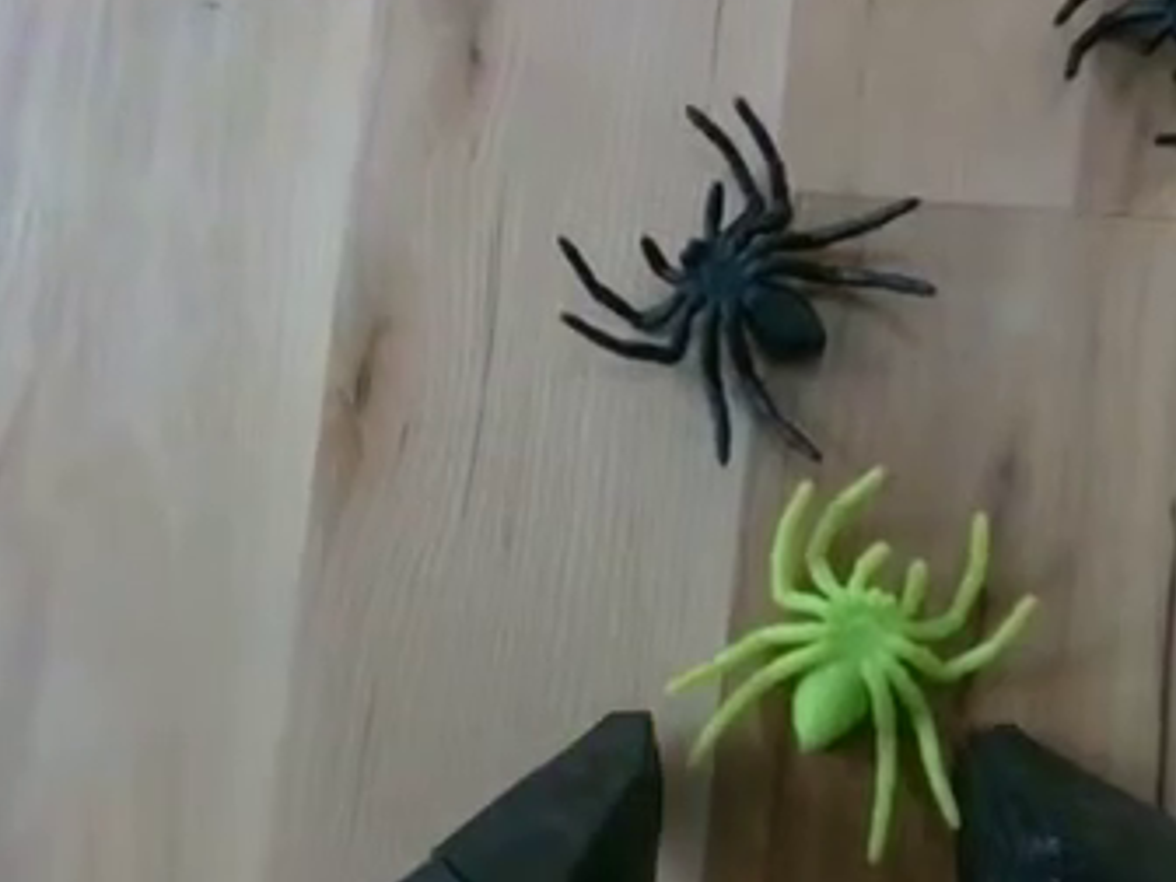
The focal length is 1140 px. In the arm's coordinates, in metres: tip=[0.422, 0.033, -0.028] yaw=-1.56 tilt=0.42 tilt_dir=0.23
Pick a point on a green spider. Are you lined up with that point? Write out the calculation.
Green spider: at (859, 656)
Spot straight below the gripper: (825, 773)
Gap right in the image ≈ 0.003 m
Gap up in the image ≈ 0.011 m
Image right, in the arm's axes = (cos(yaw), sin(yaw)) = (cos(-1.56), sin(-1.56)) = (0.011, -1.000)
Image up, in the arm's axes = (-sin(yaw), cos(yaw)) = (1.000, 0.011)
Move = gap right × image right + gap up × image up = 0.003 × (0.011, -1.000) + 0.011 × (1.000, 0.011) = (0.011, -0.003) m
Goal = tip + move = (0.422, 0.033) + (0.011, -0.003) = (0.433, 0.030) m
Length of the move = √(0.011² + (-0.003)²) = 0.011 m
Lined up (within 0.02 m)? 0.011 < 0.02, so yes
